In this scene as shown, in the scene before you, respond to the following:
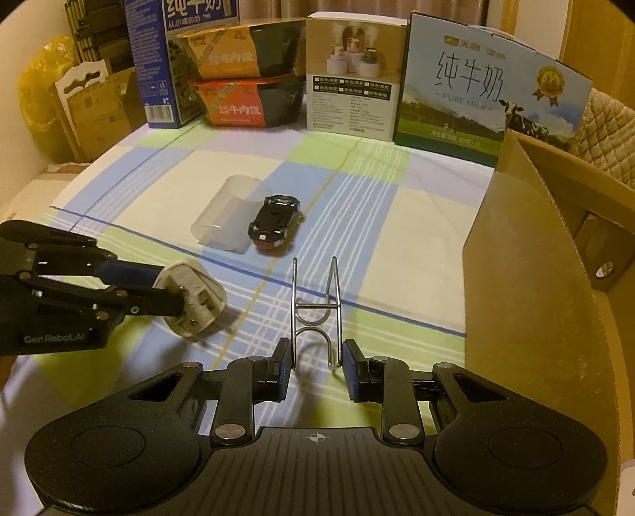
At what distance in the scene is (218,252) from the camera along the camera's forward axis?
26.0 cm

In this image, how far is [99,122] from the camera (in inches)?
33.07

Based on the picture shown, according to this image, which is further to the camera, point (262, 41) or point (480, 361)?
point (262, 41)

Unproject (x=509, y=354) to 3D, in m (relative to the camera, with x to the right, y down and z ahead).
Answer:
(0.098, 0.040, 0.125)

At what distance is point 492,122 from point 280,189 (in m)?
0.303

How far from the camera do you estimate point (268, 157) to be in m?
0.364

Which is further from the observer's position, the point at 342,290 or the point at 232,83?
the point at 232,83

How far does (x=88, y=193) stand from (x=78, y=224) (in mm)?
76

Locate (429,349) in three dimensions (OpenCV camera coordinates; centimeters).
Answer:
(8.2, 5.4, 20.1)

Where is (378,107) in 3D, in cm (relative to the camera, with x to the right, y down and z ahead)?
(8.6, -23.2, 36.2)

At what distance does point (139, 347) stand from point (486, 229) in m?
0.279

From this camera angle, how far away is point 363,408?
0.175 m

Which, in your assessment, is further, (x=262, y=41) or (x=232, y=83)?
(x=232, y=83)

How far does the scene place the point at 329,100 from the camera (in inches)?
14.60

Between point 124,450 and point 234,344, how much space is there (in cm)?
16.3

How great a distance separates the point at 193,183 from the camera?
0.331 meters

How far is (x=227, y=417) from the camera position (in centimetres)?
6.3

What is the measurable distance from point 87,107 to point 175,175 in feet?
3.382

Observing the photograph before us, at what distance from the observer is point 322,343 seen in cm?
20.6

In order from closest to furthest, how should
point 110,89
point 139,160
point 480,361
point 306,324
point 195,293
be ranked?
point 480,361 → point 195,293 → point 306,324 → point 139,160 → point 110,89

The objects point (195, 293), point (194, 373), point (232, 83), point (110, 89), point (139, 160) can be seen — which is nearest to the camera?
point (194, 373)

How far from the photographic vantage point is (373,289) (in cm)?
23.5

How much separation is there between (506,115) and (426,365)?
0.351 meters
